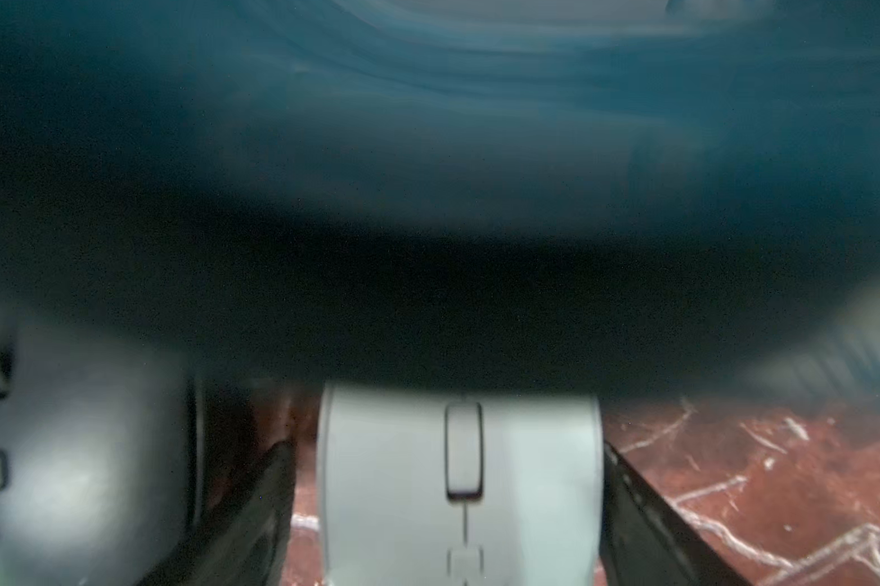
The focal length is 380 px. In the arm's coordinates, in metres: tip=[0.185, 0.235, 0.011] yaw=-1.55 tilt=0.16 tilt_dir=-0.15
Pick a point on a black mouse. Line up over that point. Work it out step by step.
Black mouse: pixel (83, 467)
Where the gripper would land: (442, 461)
Error right in the picture ≈ -0.062 m
Error up in the picture ≈ 0.024 m
Picture right, in the arm's axes = (cos(yaw), sin(yaw)) = (cos(-1.55), sin(-1.55)) = (0.021, -1.000)
Picture up, in the arm's axes = (-sin(yaw), cos(yaw)) = (1.000, 0.021)
Move = error right · picture right + error up · picture up = -0.062 · (0.021, -1.000) + 0.024 · (1.000, 0.021) = (0.023, 0.063) m
New position = tip + move = (0.185, 0.235) + (0.023, 0.063) = (0.208, 0.298) m
Distance to move = √(0.023² + 0.063²) = 0.067 m
Lined up before moving (within 0.02 m)? 0.067 ≥ 0.02, so no
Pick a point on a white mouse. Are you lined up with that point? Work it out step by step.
White mouse: pixel (457, 483)
Where the gripper would land: (442, 461)
Error right in the picture ≈ 0.001 m
Error up in the picture ≈ 0.017 m (as if seen from straight overhead; perspective puts the point's pixel below the landing spot)
Picture right, in the arm's axes = (cos(yaw), sin(yaw)) = (cos(-1.55), sin(-1.55)) = (0.021, -1.000)
Picture up, in the arm's axes = (-sin(yaw), cos(yaw)) = (1.000, 0.021)
Move = error right · picture right + error up · picture up = 0.001 · (0.021, -1.000) + 0.017 · (1.000, 0.021) = (0.017, -0.001) m
New position = tip + move = (0.185, 0.235) + (0.017, -0.001) = (0.202, 0.234) m
Distance to move = √(0.017² + (-0.001)²) = 0.017 m
Lined up (within 0.02 m)? 0.017 < 0.02, so yes
